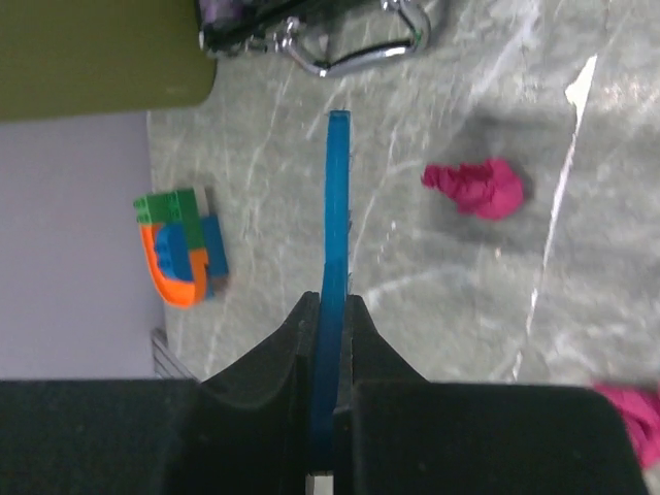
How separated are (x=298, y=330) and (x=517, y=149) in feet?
0.56

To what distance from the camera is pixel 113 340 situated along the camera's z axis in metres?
0.68

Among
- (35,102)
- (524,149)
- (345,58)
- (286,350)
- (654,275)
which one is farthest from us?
(35,102)

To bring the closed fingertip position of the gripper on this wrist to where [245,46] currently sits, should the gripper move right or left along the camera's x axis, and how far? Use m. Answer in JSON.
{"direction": "left", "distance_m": 0.061}

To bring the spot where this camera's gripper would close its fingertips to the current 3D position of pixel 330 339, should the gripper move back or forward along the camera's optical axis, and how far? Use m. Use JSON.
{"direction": "back", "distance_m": 0.049}

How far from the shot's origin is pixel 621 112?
18.6 cm

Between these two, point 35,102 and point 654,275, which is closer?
point 654,275

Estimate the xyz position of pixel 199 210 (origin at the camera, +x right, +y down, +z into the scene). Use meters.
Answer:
(-0.139, -0.039, 0.485)

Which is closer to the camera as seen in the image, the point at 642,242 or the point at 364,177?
the point at 642,242

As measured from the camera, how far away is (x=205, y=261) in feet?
1.54

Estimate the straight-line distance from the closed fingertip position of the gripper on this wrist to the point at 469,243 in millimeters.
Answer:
136

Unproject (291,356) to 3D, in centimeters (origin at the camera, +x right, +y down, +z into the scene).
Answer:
(-0.8, 2.1, 8.9)

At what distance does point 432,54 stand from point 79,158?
1.588ft

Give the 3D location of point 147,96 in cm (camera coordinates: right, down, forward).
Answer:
(-16.2, -13.5, 40.4)

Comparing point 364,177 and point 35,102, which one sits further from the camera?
point 35,102

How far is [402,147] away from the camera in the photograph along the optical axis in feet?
0.91

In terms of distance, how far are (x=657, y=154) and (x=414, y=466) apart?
0.21 metres

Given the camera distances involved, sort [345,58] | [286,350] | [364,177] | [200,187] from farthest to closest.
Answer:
[200,187] > [364,177] > [345,58] > [286,350]

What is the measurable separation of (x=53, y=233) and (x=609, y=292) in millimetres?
605

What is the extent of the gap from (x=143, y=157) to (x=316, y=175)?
36.6cm

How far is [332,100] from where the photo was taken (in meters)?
0.32

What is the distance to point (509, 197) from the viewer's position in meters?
0.22

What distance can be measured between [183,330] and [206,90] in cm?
33.9

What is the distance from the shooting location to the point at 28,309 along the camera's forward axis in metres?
0.58

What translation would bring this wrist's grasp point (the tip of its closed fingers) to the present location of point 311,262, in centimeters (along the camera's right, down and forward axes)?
(-1.6, -0.6, 22.4)

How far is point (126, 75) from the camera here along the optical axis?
1.226 ft

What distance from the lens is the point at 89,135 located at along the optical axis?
0.56 meters
